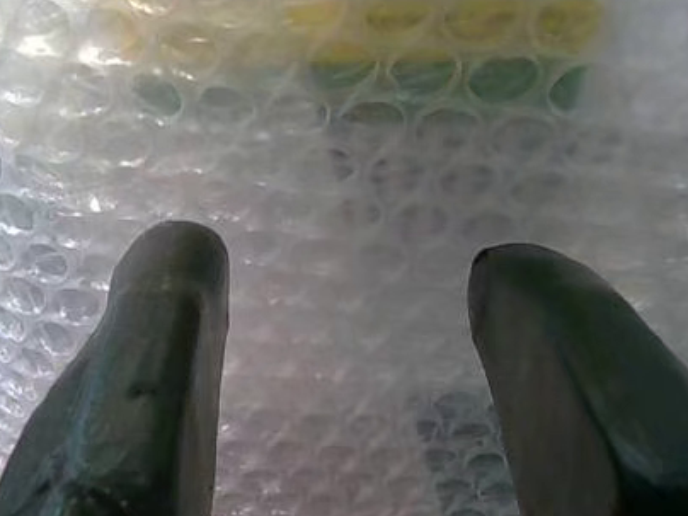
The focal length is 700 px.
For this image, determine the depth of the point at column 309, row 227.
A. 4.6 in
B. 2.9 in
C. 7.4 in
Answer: A
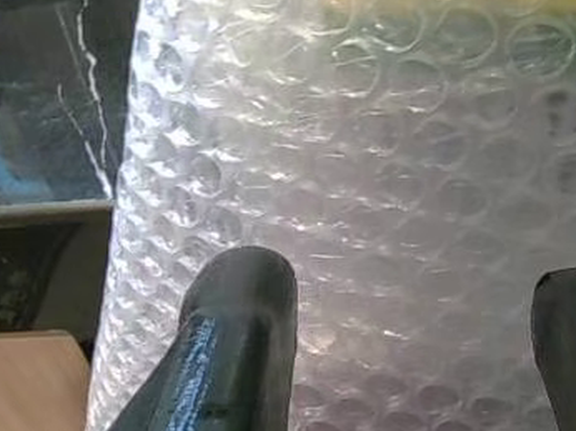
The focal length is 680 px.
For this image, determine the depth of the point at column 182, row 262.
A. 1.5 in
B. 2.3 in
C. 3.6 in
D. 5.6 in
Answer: D
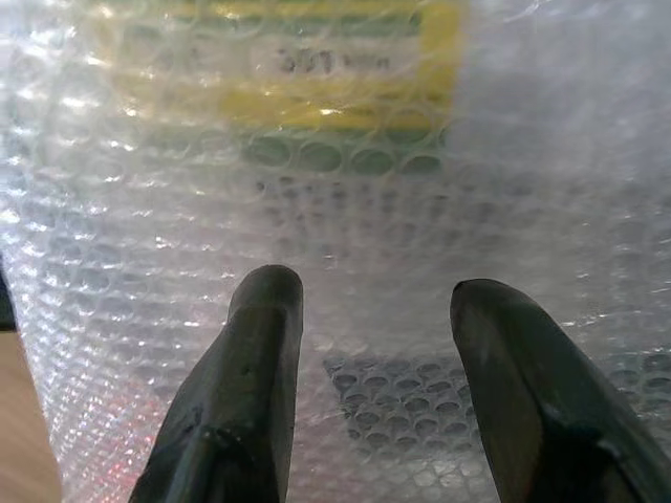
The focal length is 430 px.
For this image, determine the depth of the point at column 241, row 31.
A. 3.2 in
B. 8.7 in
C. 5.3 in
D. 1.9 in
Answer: A
